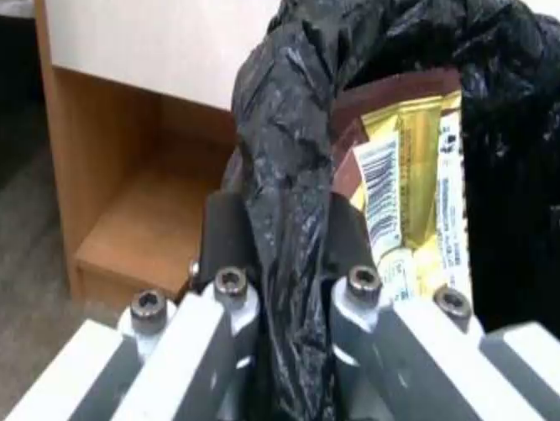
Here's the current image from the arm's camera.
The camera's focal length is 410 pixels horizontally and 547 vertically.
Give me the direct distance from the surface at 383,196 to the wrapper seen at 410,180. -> 14 mm
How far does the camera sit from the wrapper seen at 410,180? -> 179 mm
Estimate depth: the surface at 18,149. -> 758 mm
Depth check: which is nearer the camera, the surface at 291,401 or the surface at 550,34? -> The surface at 291,401
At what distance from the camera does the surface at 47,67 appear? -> 409 mm
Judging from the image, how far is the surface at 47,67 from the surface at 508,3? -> 419 mm
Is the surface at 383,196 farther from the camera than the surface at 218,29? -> No
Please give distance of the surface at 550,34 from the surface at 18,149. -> 860 mm
